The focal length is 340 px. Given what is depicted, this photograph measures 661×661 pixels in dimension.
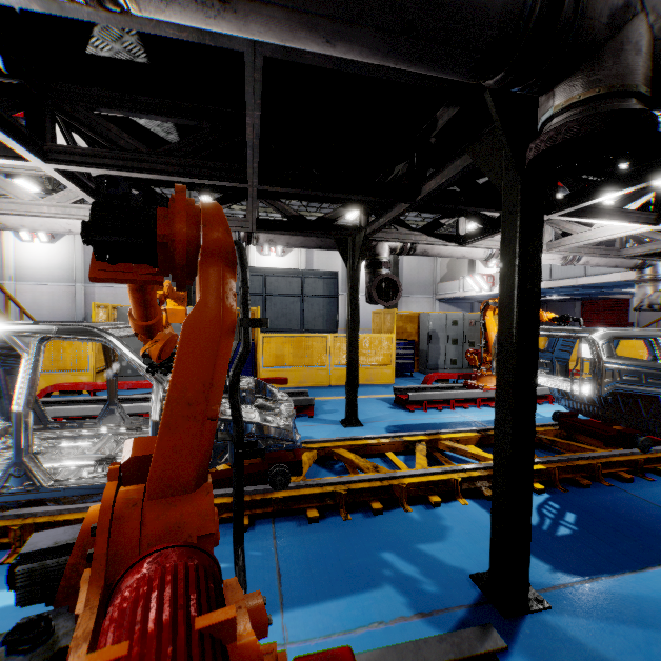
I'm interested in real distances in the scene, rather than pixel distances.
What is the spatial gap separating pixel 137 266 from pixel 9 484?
2.49 metres

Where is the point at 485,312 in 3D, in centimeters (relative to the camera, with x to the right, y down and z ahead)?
(343, -40, 741)

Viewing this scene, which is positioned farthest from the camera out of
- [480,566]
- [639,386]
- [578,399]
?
[578,399]

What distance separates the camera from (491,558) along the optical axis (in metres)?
2.43

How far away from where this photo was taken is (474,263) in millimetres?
31068

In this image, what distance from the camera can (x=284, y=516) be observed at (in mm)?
3287

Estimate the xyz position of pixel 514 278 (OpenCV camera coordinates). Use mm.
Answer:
(1223, -346, 2238)

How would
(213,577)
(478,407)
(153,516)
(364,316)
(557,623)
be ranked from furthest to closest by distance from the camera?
1. (364,316)
2. (478,407)
3. (557,623)
4. (153,516)
5. (213,577)

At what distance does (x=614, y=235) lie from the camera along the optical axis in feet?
18.7

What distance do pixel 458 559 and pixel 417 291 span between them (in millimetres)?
28661

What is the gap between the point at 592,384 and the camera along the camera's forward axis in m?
3.91

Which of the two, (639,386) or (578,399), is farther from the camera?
(578,399)

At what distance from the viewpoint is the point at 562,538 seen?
3002mm

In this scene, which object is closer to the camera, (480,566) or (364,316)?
(480,566)

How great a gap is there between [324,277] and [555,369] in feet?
44.6

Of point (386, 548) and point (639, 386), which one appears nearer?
point (386, 548)

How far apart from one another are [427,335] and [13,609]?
11153mm

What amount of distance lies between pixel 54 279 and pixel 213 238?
29.6 m

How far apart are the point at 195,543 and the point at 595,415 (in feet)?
20.5

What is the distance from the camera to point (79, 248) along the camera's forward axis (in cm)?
2381

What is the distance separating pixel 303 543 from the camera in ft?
9.48

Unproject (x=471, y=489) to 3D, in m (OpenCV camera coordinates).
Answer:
(1.61, 1.83, 3.84)

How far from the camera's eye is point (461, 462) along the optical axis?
4583mm
